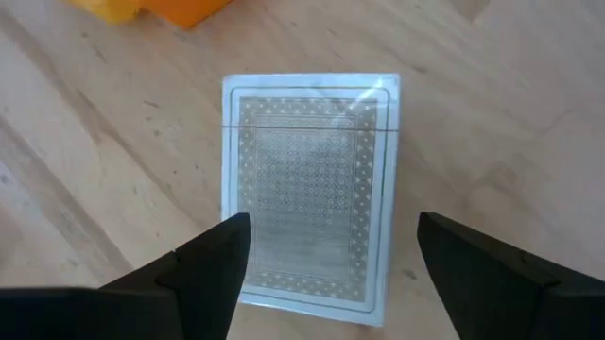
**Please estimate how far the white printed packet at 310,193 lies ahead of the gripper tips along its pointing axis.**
9 millimeters

